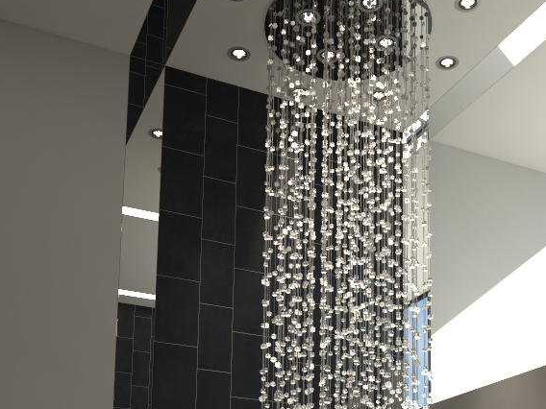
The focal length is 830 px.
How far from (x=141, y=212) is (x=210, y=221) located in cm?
58

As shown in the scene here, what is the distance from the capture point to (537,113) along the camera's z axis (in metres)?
8.14

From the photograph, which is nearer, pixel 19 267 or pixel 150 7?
pixel 19 267

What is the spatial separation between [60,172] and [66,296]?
1.00m

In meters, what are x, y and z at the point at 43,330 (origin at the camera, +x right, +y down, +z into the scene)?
(-1.74, 0.93, 6.36)

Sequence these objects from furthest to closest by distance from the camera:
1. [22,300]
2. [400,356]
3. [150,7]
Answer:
[400,356], [150,7], [22,300]

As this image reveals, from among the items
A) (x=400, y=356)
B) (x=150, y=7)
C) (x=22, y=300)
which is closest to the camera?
(x=22, y=300)

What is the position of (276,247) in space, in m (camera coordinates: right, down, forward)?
(0.03, 0.36, 7.45)

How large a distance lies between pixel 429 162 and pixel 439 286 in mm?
1246

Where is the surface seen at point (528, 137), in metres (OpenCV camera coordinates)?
(2.47, -0.62, 8.50)

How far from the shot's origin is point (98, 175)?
7.06 metres

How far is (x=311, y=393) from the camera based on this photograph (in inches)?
276

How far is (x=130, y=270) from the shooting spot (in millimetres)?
6831

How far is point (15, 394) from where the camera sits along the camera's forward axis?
6.08 meters

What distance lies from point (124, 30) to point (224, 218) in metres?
1.61

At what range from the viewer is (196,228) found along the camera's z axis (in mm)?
7219

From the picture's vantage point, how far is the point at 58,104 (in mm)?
7166

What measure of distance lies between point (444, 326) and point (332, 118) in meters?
2.18

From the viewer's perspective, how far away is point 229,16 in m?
7.13

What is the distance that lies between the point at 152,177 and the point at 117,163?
29cm

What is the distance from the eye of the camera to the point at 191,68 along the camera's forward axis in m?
7.73

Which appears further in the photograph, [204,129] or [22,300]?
[204,129]

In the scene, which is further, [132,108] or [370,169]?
[132,108]
